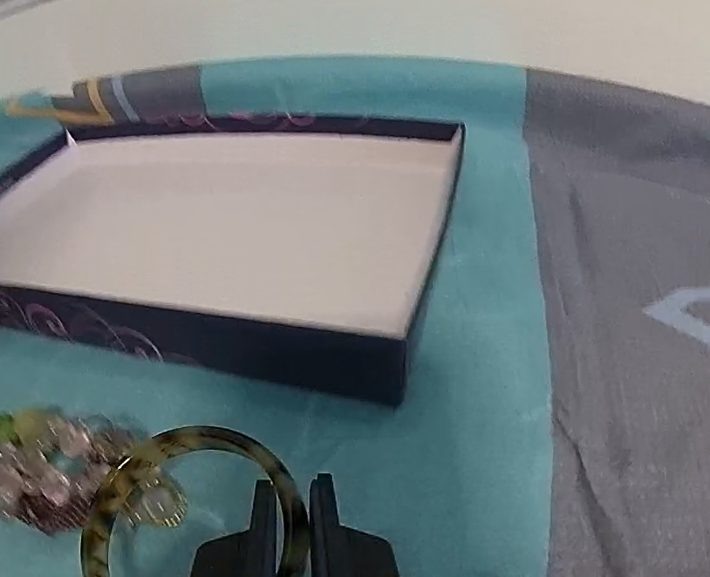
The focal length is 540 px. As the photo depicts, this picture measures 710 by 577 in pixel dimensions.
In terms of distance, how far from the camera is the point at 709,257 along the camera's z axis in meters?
0.239

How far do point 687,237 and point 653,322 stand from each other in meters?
0.087

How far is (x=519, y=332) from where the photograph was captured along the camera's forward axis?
203 mm

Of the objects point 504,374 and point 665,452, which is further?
point 504,374

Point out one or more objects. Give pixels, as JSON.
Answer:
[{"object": "tortoiseshell bangle", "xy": [119, 495]}]

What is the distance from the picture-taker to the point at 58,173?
0.356 meters

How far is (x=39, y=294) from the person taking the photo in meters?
0.192

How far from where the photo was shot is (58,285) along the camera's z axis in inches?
9.62

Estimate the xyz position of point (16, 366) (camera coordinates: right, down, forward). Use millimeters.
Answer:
(-149, 31, 200)

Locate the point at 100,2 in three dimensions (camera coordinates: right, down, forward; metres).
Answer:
(-0.216, -0.269, 0.395)

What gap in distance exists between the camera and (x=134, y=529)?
5.53 inches

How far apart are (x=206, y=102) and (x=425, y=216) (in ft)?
0.796

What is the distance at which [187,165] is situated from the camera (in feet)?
1.114

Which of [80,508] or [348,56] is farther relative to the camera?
[348,56]

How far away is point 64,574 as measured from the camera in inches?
4.98

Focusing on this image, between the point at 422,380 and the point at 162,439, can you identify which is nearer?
the point at 162,439

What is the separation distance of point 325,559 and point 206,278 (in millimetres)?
177

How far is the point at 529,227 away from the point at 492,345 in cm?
9.1
